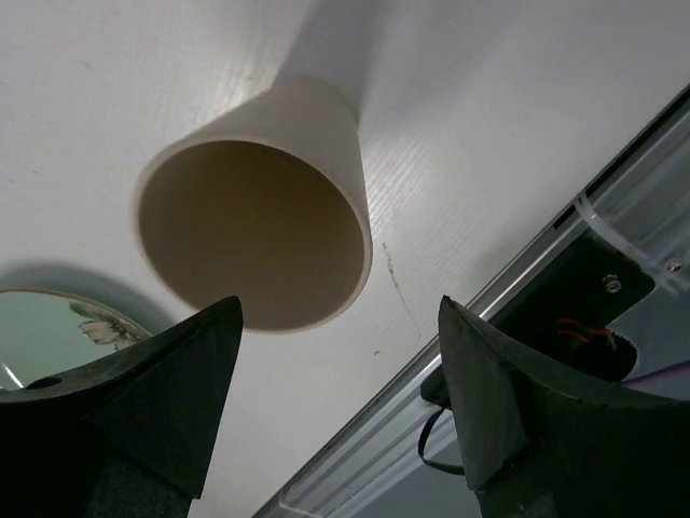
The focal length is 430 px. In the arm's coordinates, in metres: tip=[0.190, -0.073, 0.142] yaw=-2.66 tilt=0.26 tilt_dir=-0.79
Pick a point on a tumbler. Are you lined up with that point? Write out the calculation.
Tumbler: pixel (260, 206)
Going straight down, the gripper lands at: (345, 268)
Offset right in the picture ≈ -0.053 m
Offset up in the picture ≈ -0.011 m (measured in the arm's xy plane; from this camera angle, the point appears above the landing spot)
Picture right, in the arm's axes = (cos(yaw), sin(yaw)) = (cos(-2.66), sin(-2.66)) = (-0.886, -0.463)
Picture up, in the arm's axes = (-sin(yaw), cos(yaw)) = (0.463, -0.886)
Move = offset right × picture right + offset up × picture up = -0.053 × (-0.886, -0.463) + (-0.011) × (0.463, -0.886) = (0.042, 0.034) m
New position = tip + move = (0.190, -0.073) + (0.042, 0.034) = (0.232, -0.039) m
Length of the move = √(0.042² + 0.034²) = 0.054 m
Lined up (within 0.02 m)? 0.054 ≥ 0.02, so no
